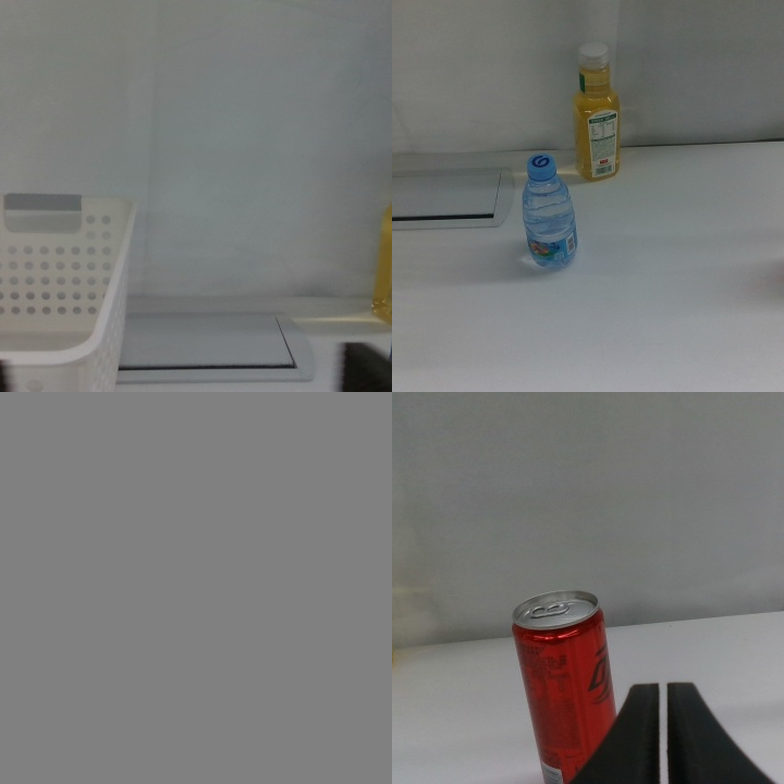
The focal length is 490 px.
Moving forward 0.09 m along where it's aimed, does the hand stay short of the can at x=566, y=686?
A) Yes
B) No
A) Yes
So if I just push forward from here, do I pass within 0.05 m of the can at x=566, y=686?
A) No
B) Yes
A) No
